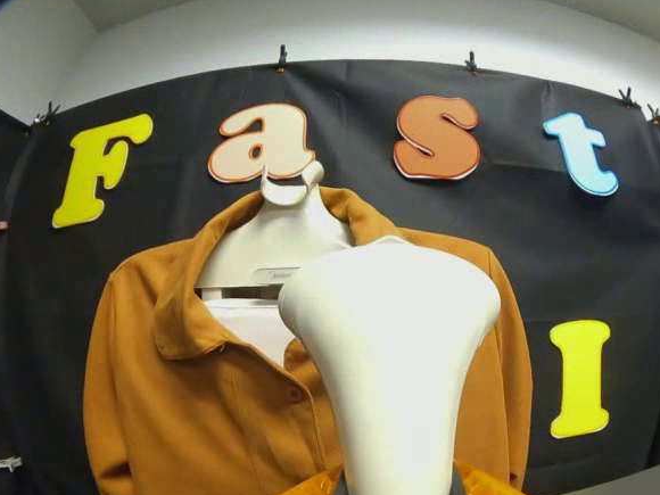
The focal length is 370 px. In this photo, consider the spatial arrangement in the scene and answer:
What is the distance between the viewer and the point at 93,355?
301mm

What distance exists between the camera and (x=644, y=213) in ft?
2.521

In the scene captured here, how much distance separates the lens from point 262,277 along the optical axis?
319mm

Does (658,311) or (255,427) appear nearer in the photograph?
(255,427)

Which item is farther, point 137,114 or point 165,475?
point 137,114

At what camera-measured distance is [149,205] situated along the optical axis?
0.757 m

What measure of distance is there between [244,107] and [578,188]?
0.855 m

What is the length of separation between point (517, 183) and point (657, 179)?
54.8 cm

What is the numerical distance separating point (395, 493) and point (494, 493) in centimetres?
3.3

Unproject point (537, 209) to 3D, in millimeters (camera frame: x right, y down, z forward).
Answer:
(476, -118, 774)

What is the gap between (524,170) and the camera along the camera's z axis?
2.618 ft

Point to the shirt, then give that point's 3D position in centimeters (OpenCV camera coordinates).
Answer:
(200, 415), at (-11.9, 15.7, 27.7)

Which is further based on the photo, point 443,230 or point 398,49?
point 398,49

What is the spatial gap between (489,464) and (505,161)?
2.556 ft

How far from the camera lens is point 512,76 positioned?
878 millimetres

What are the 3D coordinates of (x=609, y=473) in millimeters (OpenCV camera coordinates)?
(720, 670, 592)

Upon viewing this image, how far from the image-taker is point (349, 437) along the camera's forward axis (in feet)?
0.346

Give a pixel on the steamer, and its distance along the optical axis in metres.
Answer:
(394, 393), 0.107 metres

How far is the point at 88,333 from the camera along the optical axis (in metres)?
0.673
